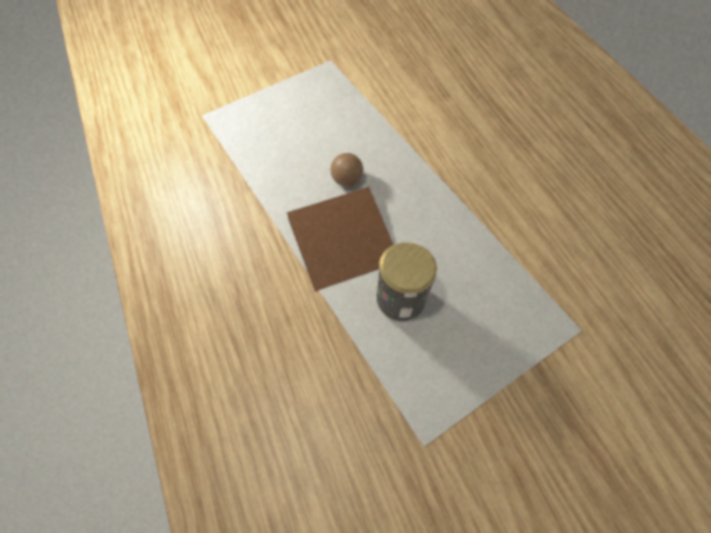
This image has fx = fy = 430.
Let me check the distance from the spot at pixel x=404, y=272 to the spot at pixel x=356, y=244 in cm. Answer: Approximately 15cm.
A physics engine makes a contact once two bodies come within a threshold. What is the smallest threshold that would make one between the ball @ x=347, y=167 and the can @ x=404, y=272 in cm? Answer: Approximately 17cm.
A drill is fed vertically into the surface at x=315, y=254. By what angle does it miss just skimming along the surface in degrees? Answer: Approximately 80°.
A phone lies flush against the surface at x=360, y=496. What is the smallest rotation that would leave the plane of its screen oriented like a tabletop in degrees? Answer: Approximately 0°.
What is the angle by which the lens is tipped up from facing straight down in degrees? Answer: Approximately 27°.
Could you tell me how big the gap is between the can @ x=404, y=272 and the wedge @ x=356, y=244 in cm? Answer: Approximately 2cm.
